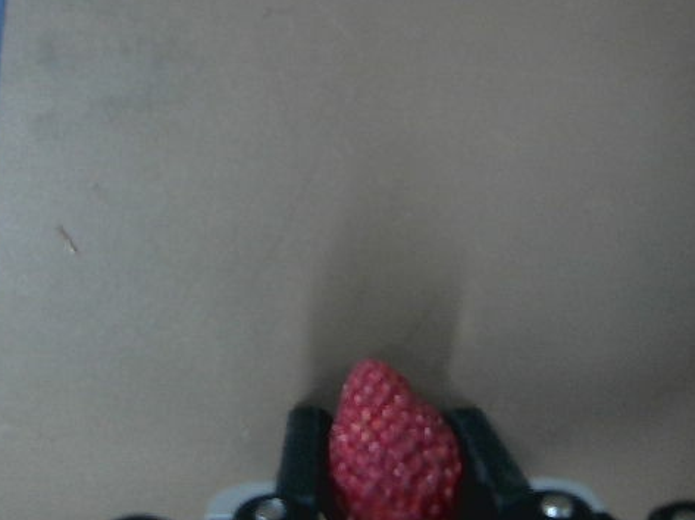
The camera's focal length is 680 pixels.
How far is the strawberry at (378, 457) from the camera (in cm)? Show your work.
Real span ≈ 2.6 cm
Edges: (329, 457), (460, 459)
Apparent span = sqrt((460 - 329)^2 + (459 - 457)^2) = 131 px
Distance = focal length * real span / apparent span = 680 * 2.6 / 131 = 13.5 cm
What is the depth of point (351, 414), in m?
0.138
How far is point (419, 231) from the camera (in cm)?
14.1
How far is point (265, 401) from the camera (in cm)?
15.1
